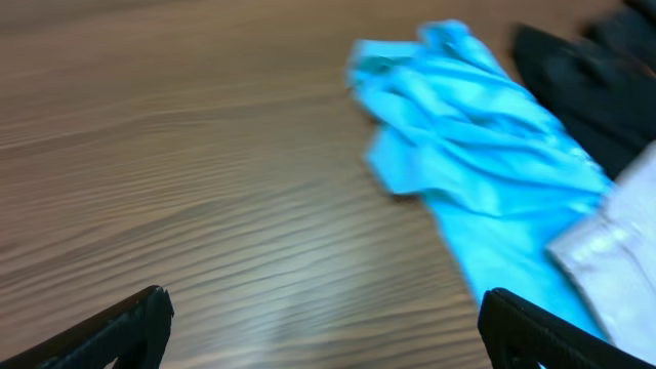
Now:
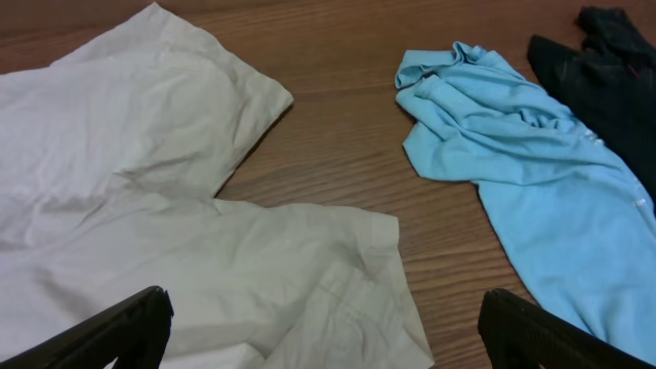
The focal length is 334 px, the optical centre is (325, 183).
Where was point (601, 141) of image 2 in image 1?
[596, 166]
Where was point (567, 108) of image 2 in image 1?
[555, 119]
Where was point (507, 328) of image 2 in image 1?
on the gripper
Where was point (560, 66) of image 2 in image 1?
[550, 62]
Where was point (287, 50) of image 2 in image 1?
[214, 53]
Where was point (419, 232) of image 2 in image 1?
[361, 285]
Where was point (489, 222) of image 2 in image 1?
[451, 271]
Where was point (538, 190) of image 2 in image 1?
[516, 226]
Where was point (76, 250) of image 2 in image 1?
out of view
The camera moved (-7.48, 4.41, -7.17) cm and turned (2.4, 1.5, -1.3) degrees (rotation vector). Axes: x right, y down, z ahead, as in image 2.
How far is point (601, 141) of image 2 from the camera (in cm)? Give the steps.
Match in image 1: (596, 166)
Lens distortion: small
Corrected for the turn = (596, 166) rotated by (-2.4, -1.5, 1.3) degrees = (582, 186)
Shift in y = 186 - 141 = 45 px
Pixels from centre = 186 - 183 = 3 px
Depth = (focal length * move down - pixels from centre * move ahead) / shift = (334 * 4.41 - 3 * (-7.17)) / 45 = (1472.94 - (-21.51)) / 45 = 1494.45 / 45 = 33.2 cm
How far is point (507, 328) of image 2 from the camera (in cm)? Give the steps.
Match in image 1: it moves with the camera, so can't triangulate
Depth: about 8.1 cm
